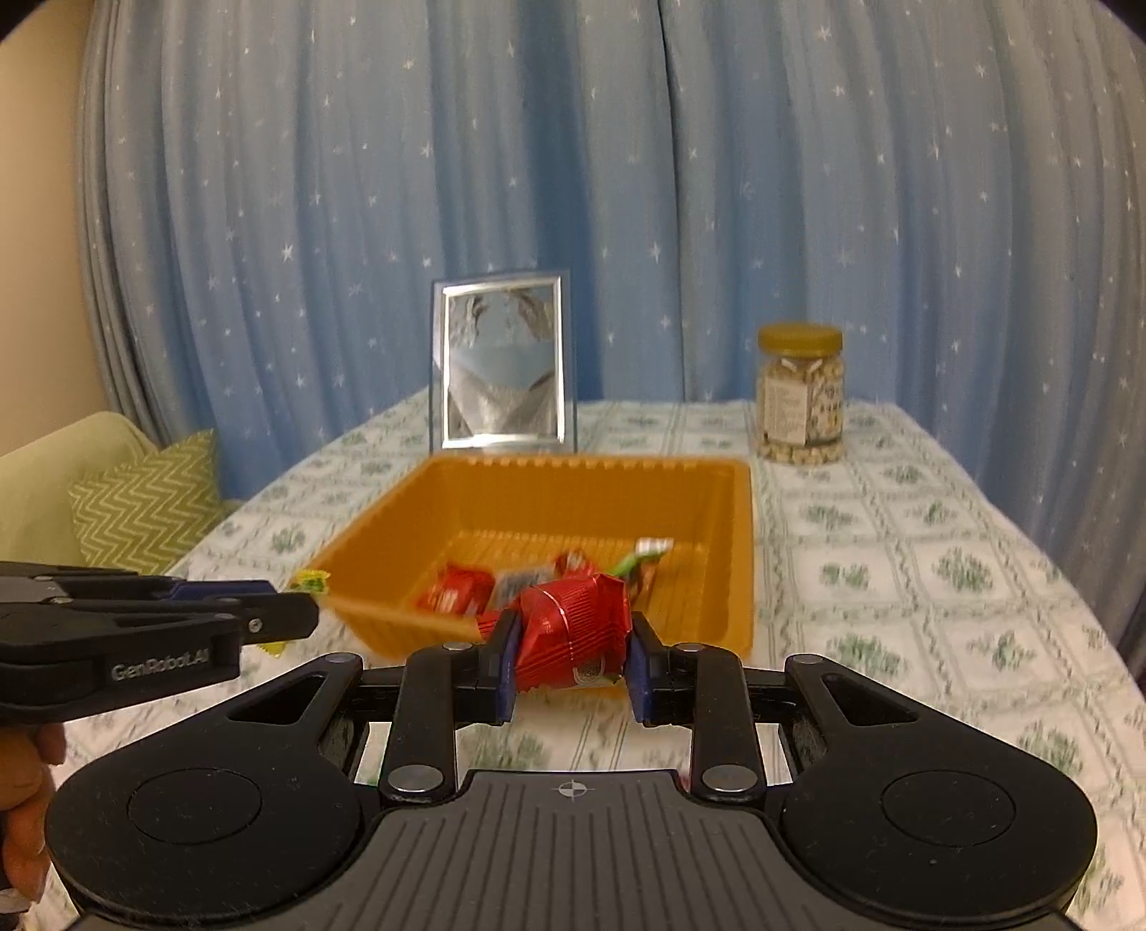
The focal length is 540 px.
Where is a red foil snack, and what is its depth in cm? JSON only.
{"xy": [574, 631], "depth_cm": 12.4}
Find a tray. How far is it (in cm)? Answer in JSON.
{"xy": [738, 545], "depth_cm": 30.0}
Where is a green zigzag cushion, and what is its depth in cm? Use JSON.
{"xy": [144, 509], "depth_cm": 80.5}
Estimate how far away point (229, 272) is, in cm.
94.1
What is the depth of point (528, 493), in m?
0.45
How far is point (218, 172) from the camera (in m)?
0.84
